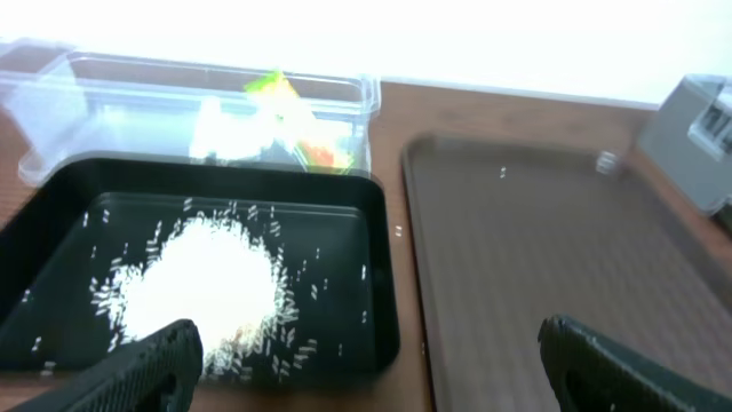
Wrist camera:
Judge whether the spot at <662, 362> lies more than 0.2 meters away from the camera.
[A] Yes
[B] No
[A] Yes
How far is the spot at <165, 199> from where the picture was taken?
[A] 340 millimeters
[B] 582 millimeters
[A] 340 millimeters
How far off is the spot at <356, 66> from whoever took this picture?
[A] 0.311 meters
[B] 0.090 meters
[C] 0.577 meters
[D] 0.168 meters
[C] 0.577 meters
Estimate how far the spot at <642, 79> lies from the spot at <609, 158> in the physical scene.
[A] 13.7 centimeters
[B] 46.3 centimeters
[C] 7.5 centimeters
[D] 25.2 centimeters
[D] 25.2 centimeters
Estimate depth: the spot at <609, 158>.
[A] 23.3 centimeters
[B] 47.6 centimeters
[B] 47.6 centimeters
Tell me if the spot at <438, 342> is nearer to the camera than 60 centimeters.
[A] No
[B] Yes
[B] Yes
